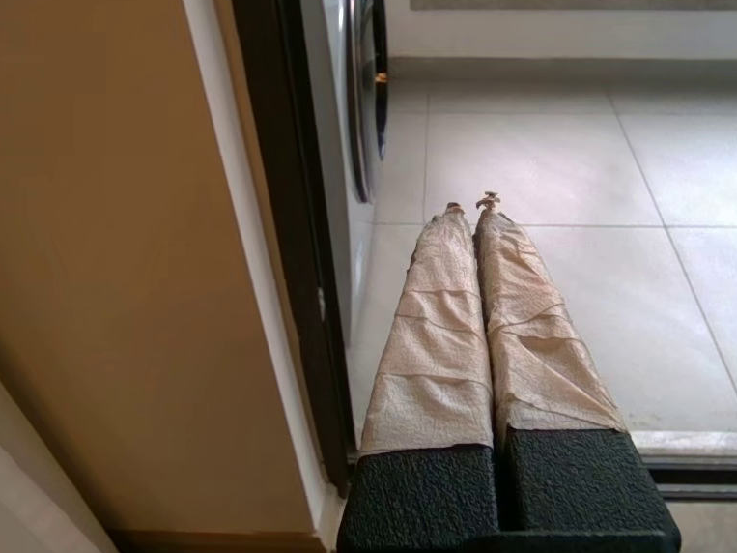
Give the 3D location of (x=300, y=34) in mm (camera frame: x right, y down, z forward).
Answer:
(-51, -188, 490)

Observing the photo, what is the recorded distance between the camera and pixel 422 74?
187.6cm

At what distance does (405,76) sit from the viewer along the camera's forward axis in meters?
1.884

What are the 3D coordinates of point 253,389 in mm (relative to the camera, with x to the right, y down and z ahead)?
(-110, 110, 620)

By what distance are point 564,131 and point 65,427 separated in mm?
1415

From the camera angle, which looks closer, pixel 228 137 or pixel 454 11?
pixel 228 137

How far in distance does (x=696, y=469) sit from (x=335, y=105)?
0.774 m

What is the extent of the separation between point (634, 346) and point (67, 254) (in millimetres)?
1012

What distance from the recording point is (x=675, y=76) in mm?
1820

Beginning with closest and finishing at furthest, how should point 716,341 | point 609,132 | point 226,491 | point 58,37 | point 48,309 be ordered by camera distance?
point 58,37 < point 48,309 < point 226,491 < point 716,341 < point 609,132

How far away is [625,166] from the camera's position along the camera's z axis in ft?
5.085

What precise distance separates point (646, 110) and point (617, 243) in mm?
572

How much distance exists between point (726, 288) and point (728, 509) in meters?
0.517

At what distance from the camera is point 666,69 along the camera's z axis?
1.818 m

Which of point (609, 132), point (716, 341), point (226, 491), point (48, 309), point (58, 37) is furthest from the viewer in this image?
point (609, 132)

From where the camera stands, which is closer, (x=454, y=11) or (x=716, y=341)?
(x=716, y=341)

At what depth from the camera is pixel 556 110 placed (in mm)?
1733

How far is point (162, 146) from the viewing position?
448mm

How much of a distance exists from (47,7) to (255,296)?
256 millimetres

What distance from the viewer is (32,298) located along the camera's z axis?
21.56 inches

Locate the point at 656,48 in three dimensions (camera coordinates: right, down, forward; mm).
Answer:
(856, -675, 1780)

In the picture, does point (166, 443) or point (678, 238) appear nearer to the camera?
point (166, 443)

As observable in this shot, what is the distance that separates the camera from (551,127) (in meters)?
1.678
